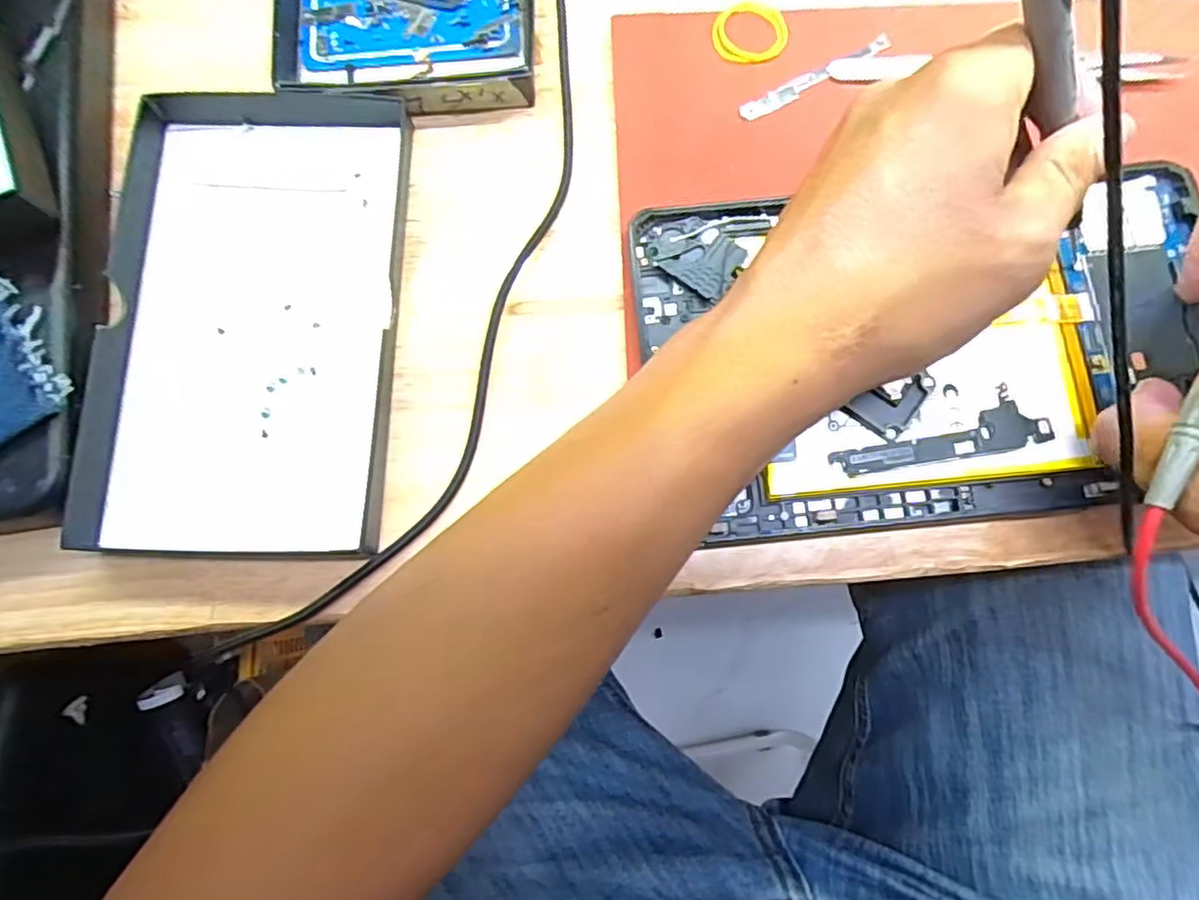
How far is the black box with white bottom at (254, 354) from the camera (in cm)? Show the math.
Edges: (257, 93), (218, 554)
True span ≈ 16.9 cm
Span in pixels = √((257 − 218)² + (554 − 93)²) = 463 px
Focal length ≈ 640 px
Distance from the camera = focal length × true span ÷ span in pixels = 640 × 16.9 ÷ 463 = 23.4 cm
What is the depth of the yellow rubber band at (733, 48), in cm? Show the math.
Edges: (711, 33), (789, 33)
True span ≈ 3.1 cm
Span in pixels = 789 − 711 = 78 px
Distance from the camera = focal length × true span ÷ span in pixels = 640 × 3.1 ÷ 78 = 25.4 cm
